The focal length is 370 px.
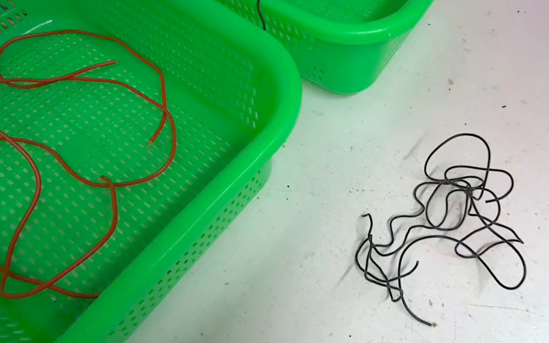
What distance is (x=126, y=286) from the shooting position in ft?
0.661

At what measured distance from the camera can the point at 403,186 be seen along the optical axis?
306 millimetres

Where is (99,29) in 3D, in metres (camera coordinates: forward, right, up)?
(0.437, -0.170, 0.136)

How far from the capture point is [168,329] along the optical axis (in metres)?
0.284

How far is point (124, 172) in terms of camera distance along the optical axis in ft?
1.152

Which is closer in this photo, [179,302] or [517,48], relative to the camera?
[179,302]

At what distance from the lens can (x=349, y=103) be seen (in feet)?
1.179

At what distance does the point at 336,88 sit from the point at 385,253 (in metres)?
0.152

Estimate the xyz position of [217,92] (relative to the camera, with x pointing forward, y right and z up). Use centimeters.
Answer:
(34.7, -4.5, 6.4)

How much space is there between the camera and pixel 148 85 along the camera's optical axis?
1.301ft

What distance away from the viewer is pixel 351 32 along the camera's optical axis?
0.255 metres

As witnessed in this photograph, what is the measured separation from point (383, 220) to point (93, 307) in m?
0.201

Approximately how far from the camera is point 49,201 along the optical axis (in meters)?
0.347

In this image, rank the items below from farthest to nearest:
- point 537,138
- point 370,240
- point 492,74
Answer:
point 492,74 → point 537,138 → point 370,240

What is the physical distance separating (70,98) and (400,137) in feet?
1.025

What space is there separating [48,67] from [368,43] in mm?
327

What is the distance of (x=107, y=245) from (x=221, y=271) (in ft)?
0.296

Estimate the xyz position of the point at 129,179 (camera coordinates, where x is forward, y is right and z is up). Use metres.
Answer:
(0.347, -0.116, -0.007)

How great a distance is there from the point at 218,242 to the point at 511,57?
34.9cm

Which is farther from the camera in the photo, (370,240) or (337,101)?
(337,101)

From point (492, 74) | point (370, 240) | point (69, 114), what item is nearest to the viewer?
point (370, 240)

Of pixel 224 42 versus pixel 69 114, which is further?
pixel 69 114

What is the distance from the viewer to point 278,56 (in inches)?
10.41
